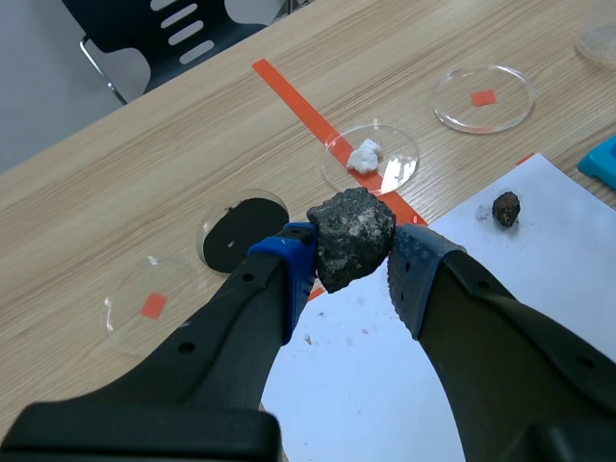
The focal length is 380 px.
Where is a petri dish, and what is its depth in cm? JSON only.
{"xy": [479, 100], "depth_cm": 36.8}
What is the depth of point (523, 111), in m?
0.350
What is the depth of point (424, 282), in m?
0.108
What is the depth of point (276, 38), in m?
0.500
